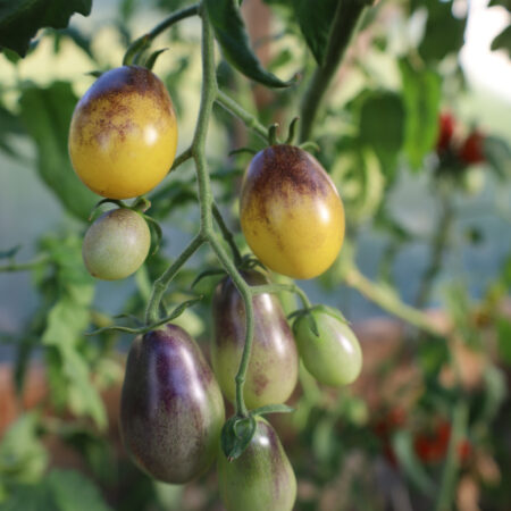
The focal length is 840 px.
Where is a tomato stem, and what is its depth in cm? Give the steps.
Location: (210, 206)
Opposite edges: (203, 8), (237, 413)
Size in the image = √((237 − 203)² + (413 − 8)²) = 406 px
True size ≈ 12.5 cm
Distance from the camera = focal length × true size ÷ size in the image = 840 × 12.5 ÷ 406 = 25.9 cm
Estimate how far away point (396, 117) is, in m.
0.455
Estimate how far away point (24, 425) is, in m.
0.588
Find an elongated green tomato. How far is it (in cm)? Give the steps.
Location: (170, 407)
Opposite edges: (162, 327), (177, 483)
Size in the image = √((177 − 162)² + (483 − 327)²) = 157 px
True size ≈ 4.9 cm
Distance from the camera = focal length × true size ÷ size in the image = 840 × 4.9 ÷ 157 = 26.2 cm
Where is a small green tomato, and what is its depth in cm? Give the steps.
Location: (328, 348)
Opposite edges: (310, 312), (349, 383)
Size in the image = √((349 − 310)² + (383 − 312)²) = 81 px
True size ≈ 2.7 cm
Distance from the camera = focal length × true size ÷ size in the image = 840 × 2.7 ÷ 81 = 28.0 cm
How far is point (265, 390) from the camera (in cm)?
27.9
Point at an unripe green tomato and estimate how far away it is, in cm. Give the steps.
Location: (265, 344)
Opposite edges: (229, 278), (270, 403)
Size in the image = √((270 − 229)² + (403 − 278)²) = 132 px
True size ≈ 4.4 cm
Distance from the camera = focal length × true size ÷ size in the image = 840 × 4.4 ÷ 132 = 28.0 cm
